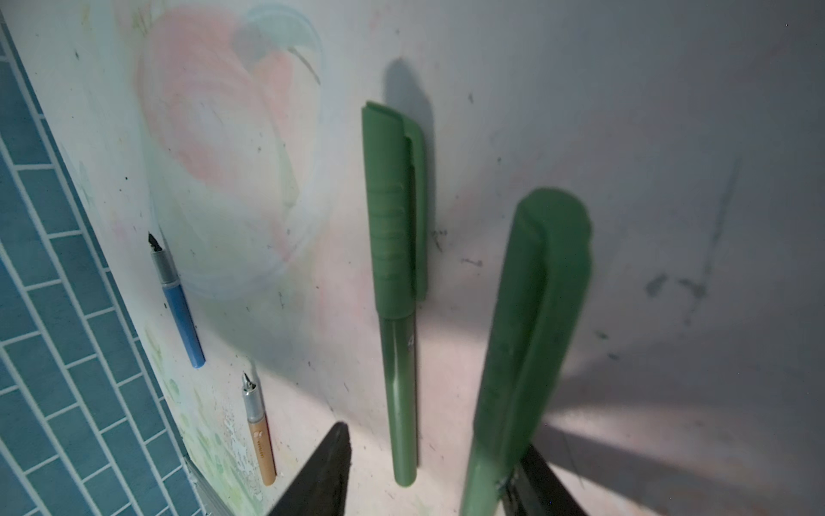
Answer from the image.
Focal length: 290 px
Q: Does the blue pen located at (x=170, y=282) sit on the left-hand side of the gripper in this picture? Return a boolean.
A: True
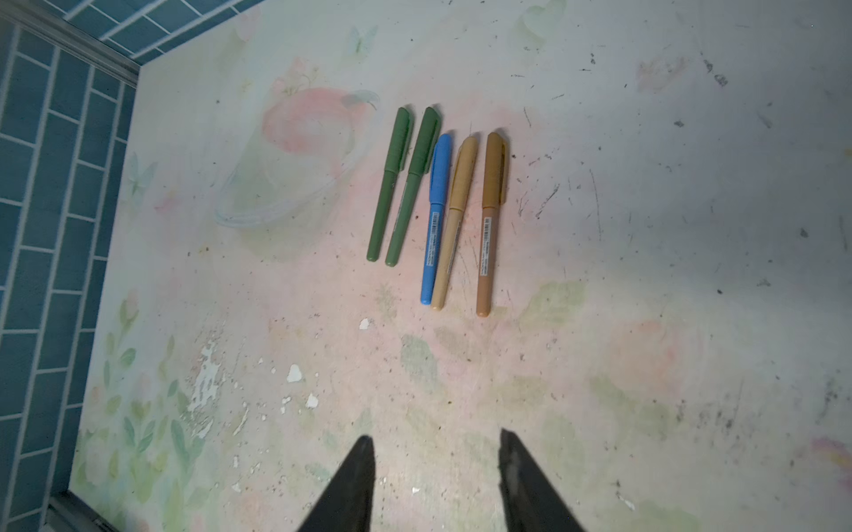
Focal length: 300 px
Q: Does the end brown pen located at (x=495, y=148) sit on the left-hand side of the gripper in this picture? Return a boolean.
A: False
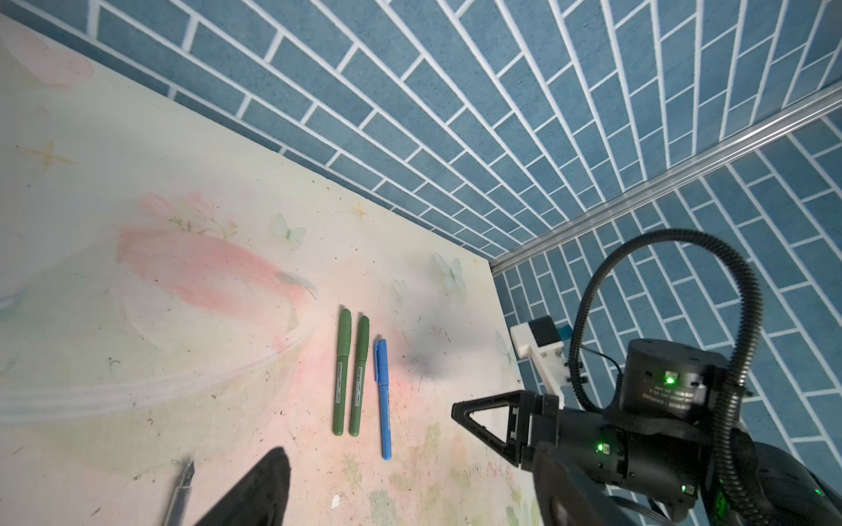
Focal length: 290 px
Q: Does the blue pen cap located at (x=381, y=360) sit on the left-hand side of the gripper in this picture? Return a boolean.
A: True
